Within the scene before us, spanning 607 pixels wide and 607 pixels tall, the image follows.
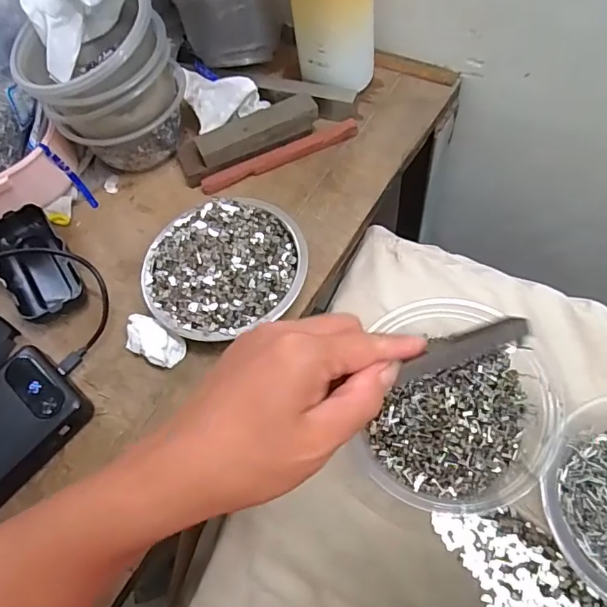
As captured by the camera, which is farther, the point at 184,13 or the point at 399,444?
the point at 184,13

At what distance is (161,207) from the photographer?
0.444 m

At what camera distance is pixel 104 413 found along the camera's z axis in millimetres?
359

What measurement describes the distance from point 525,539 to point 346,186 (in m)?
0.293

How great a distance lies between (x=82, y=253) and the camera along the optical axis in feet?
1.397

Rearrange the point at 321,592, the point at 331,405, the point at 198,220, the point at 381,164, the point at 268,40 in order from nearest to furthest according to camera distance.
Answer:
1. the point at 331,405
2. the point at 321,592
3. the point at 198,220
4. the point at 381,164
5. the point at 268,40

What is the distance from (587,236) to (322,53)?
0.352 metres

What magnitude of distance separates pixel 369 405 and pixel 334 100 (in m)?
0.340

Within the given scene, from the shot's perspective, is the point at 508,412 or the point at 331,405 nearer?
the point at 331,405

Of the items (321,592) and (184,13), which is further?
(184,13)

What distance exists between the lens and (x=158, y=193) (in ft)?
1.482

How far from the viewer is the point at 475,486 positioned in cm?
31.5

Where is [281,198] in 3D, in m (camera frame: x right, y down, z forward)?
(-0.019, -0.091, 0.430)

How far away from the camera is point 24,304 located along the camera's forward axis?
1.240 ft

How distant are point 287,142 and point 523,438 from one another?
305 mm

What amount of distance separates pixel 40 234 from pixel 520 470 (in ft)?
1.368

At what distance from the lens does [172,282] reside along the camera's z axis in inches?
14.47

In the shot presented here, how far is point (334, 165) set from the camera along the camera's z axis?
44.3cm

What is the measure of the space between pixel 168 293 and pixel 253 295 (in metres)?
0.062

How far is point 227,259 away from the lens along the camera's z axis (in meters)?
0.371

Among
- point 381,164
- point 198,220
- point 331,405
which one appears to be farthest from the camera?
point 381,164

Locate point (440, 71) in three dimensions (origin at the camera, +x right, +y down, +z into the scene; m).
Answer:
(0.134, -0.226, 0.485)

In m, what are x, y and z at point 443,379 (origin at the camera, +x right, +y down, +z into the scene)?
(0.093, 0.050, 0.331)
